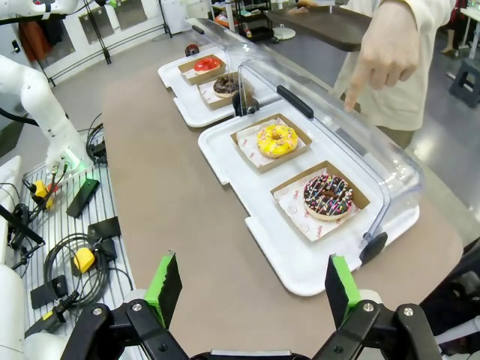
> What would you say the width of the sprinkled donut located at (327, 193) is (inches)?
3.6 inches
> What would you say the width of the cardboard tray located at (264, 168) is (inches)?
5.9 inches
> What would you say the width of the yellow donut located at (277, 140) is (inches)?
3.5 inches
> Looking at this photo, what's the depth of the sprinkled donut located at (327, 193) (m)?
0.503 meters
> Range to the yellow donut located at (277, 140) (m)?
0.601 meters
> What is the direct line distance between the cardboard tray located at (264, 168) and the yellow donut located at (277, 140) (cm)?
7.6 centimeters
